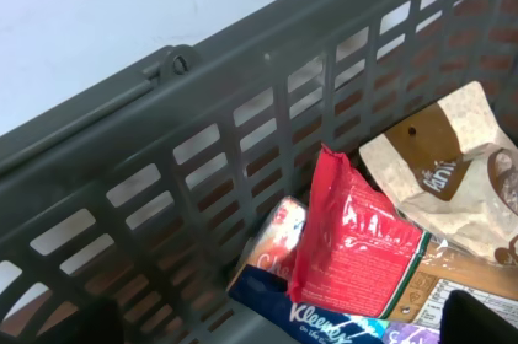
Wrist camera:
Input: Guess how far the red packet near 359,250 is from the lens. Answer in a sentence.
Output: The camera is separated from the red packet near 359,250 by 0.220 meters.
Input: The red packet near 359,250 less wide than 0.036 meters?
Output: Nope
